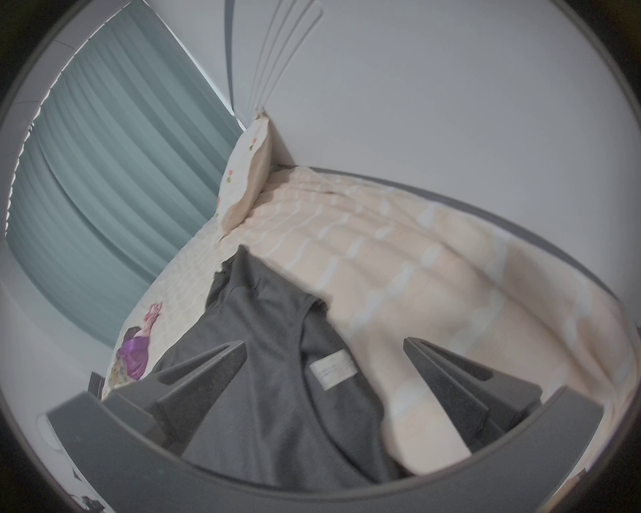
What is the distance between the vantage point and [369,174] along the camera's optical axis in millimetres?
258

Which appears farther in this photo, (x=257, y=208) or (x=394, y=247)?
(x=257, y=208)

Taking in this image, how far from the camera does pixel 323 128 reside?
26.8 centimetres

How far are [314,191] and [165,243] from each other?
1.60m

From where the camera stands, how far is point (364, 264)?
0.19 metres

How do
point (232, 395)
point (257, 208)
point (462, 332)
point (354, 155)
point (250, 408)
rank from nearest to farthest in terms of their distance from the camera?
point (462, 332) < point (250, 408) < point (232, 395) < point (354, 155) < point (257, 208)

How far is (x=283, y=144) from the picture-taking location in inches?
19.40

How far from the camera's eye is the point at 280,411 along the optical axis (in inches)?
4.75

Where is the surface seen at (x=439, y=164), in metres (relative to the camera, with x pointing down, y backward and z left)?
(-0.093, -0.141, -0.121)

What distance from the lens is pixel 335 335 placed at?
6.08 inches

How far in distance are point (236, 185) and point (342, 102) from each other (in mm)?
411

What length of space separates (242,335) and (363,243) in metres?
0.20

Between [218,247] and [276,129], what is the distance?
0.41 meters

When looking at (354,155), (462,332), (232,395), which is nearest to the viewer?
(462,332)

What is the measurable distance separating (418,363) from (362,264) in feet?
0.43

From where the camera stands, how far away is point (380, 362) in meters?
0.12

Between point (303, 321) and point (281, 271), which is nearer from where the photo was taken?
point (303, 321)

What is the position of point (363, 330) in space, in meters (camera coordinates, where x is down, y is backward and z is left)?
(0.066, -0.146, -0.040)

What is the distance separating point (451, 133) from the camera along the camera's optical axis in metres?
0.10

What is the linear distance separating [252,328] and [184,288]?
44.0cm

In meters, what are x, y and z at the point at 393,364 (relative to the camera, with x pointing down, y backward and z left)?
(0.083, -0.114, -0.057)

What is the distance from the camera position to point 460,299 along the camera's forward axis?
0.376 feet

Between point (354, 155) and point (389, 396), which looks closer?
point (389, 396)
